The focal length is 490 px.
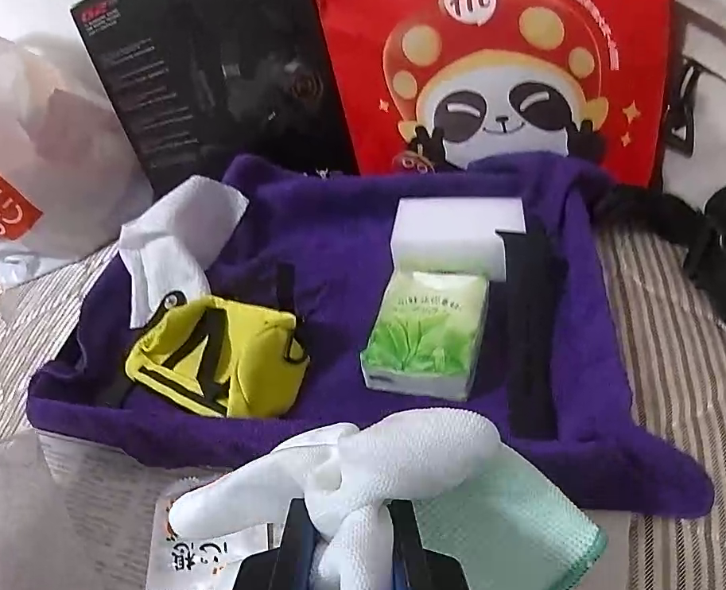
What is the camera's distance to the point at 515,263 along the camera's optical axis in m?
0.266

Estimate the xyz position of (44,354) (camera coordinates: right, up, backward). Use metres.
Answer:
(-0.269, -0.039, -0.350)

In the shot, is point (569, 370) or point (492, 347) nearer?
point (569, 370)

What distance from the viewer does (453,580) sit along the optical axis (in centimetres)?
8.1

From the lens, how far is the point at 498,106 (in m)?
0.308

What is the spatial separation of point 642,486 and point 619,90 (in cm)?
24.6

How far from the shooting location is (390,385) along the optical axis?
23.9 cm

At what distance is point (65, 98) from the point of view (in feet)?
1.218

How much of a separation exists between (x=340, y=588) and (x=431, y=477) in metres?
0.031

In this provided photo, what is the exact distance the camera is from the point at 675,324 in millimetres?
250

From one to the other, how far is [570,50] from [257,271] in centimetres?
26.1

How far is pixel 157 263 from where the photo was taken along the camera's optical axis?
328 mm

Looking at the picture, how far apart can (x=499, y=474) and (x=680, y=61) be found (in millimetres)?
299

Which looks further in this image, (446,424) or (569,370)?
(569,370)

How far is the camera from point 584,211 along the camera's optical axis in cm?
27.8

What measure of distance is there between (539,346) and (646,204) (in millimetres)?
165

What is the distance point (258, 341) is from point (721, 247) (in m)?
0.277

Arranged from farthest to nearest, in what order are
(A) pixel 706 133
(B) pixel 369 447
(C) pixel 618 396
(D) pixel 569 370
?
(A) pixel 706 133, (D) pixel 569 370, (C) pixel 618 396, (B) pixel 369 447

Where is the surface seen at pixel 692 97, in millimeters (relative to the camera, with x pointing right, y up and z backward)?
(211, 141, -249)

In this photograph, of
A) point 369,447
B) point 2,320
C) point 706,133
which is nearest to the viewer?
point 369,447

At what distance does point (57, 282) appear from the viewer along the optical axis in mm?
430

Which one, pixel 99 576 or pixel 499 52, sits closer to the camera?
pixel 99 576

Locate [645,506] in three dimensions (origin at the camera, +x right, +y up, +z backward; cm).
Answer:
(12.3, -8.5, -17.0)
